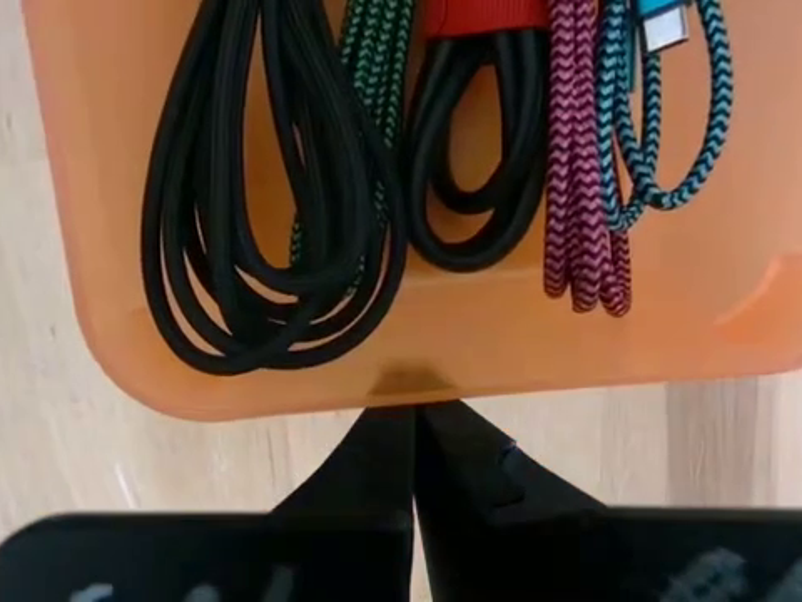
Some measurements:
Query: Robot self-check: advance 3 cm in gripper direction; still short of the orange tray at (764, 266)? True or false?
Result: true
Query: Tell me the horizontal and vertical moves to align the end effector with the orange tray. Use cm. Round it.
Result: 10 right; 1 up
